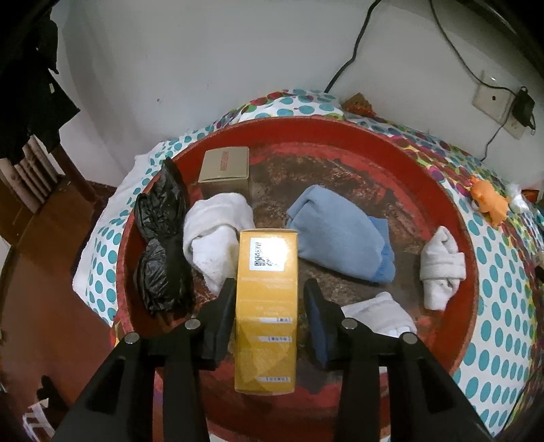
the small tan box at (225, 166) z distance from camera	7in
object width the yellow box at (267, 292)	1in
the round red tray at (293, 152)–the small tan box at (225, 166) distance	4in
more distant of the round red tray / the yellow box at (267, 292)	The round red tray
